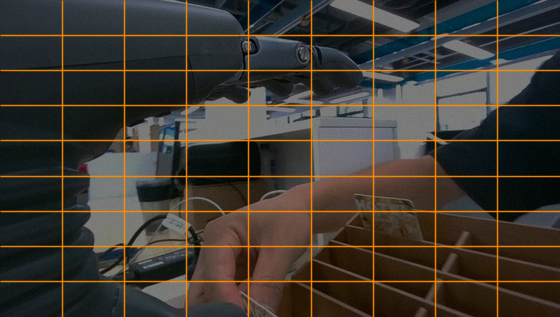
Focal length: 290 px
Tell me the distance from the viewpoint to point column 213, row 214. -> around 778 mm
